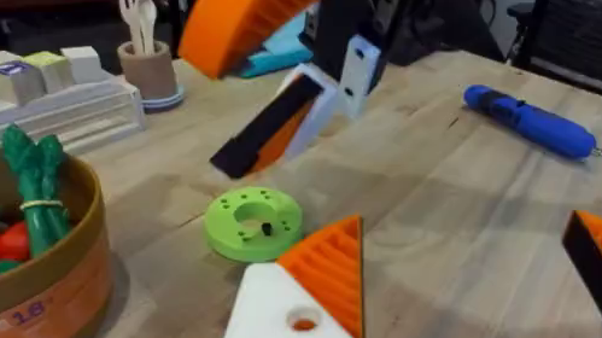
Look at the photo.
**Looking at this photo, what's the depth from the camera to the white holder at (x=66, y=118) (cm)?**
Around 45.9 centimeters

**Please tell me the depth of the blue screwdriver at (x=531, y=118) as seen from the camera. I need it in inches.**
Around 24.2 inches

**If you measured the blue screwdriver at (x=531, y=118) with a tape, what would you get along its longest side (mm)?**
Around 214 millimeters

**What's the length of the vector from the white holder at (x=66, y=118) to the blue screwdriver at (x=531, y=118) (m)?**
Around 0.570 meters

